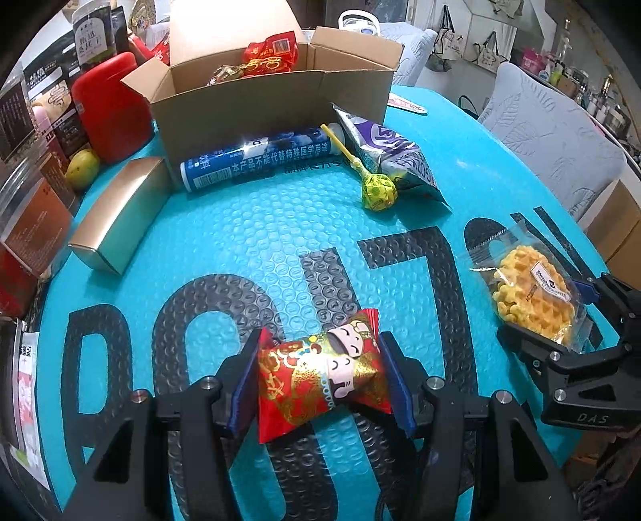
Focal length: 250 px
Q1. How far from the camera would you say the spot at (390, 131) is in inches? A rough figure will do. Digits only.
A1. 7

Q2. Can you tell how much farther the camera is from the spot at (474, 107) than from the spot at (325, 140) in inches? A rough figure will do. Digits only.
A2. 48

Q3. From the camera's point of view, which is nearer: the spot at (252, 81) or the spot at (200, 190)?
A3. spot at (252, 81)

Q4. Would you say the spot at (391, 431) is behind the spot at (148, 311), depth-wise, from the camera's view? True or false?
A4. False.

